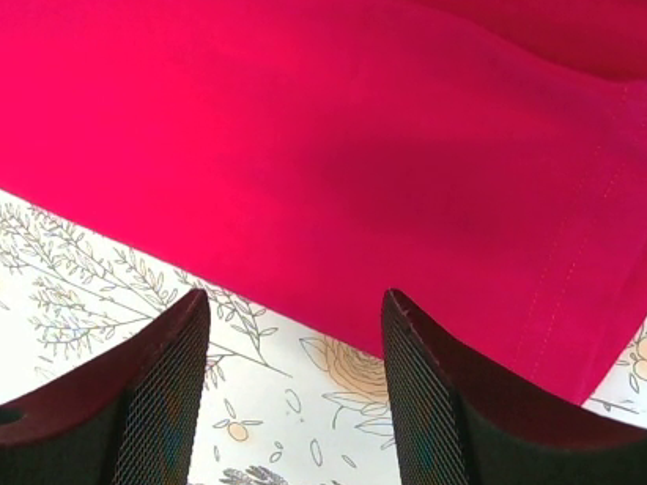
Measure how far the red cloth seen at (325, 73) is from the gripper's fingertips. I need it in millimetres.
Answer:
Approx. 79 millimeters.
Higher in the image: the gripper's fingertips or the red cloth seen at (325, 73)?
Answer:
The red cloth seen at (325, 73).
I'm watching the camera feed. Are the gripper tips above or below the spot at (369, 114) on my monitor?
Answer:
Below.
